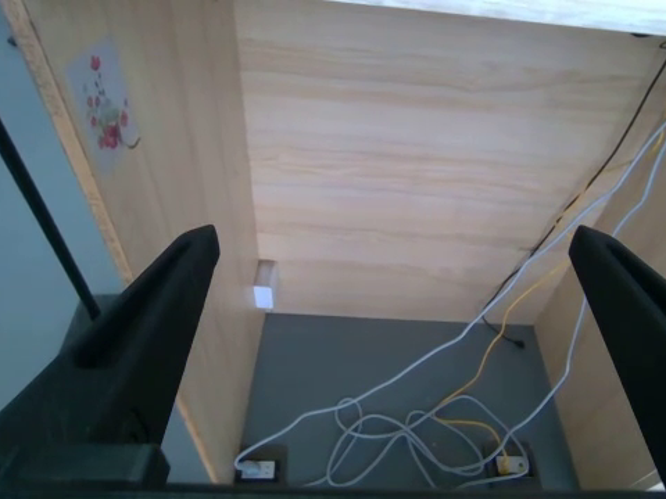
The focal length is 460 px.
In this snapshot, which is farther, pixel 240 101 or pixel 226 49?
pixel 240 101

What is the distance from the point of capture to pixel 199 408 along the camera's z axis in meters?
0.66

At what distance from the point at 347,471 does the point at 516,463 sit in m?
0.37

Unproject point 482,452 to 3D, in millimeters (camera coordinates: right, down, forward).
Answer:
(332, 453, 1013)

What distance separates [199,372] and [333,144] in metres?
0.46

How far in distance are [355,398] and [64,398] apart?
105.5cm

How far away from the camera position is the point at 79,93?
32.5cm

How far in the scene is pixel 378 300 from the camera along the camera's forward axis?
1.17 m

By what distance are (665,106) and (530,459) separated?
30.10 inches

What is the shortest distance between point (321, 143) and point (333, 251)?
0.28 metres

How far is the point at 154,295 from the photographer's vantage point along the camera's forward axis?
0.11 m

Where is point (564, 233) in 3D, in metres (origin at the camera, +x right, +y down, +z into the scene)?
(0.508, -0.034, 0.999)

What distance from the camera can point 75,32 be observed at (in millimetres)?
317

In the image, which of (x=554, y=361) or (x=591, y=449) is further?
(x=554, y=361)

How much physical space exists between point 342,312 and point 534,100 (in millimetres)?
676

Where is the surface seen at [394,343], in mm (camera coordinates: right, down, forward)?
(157, 239, 1170)

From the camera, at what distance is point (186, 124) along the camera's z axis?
54.0 cm

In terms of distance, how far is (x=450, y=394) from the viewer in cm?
109.0

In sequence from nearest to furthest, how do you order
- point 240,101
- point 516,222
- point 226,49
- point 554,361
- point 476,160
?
point 226,49
point 240,101
point 476,160
point 516,222
point 554,361

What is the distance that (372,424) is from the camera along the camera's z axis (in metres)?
1.04

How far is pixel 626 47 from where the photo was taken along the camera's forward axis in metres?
0.73

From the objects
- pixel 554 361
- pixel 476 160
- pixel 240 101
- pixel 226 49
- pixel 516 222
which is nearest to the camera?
pixel 226 49

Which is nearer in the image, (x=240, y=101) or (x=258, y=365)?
(x=240, y=101)
